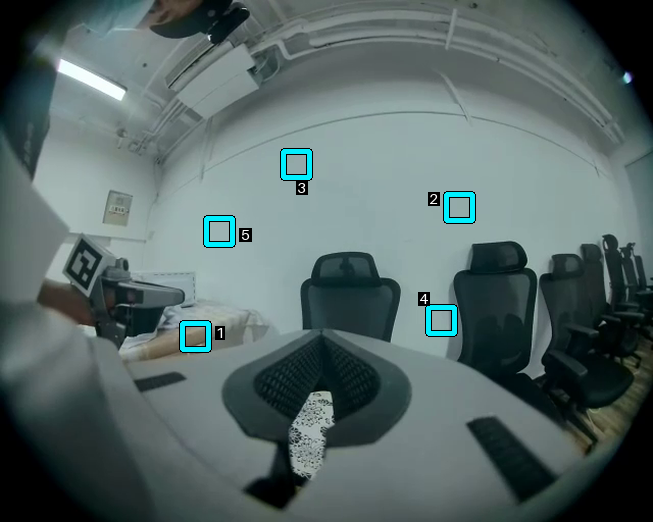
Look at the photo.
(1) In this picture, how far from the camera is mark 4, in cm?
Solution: About 70.4 centimetres
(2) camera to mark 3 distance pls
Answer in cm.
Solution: About 100.2 centimetres
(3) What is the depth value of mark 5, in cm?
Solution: About 120.4 centimetres
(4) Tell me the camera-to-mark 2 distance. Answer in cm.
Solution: About 69.5 centimetres
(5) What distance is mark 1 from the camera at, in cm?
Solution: About 53.0 centimetres
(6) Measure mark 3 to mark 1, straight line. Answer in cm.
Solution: About 119.5 centimetres
